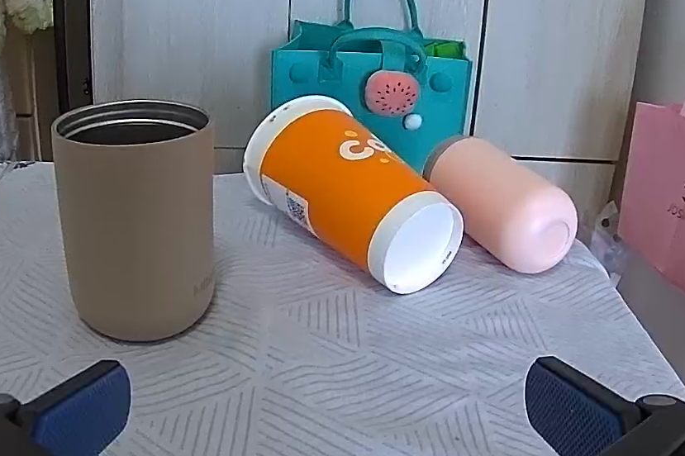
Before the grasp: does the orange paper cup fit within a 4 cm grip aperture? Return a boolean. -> false
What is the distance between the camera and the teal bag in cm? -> 83.8 cm
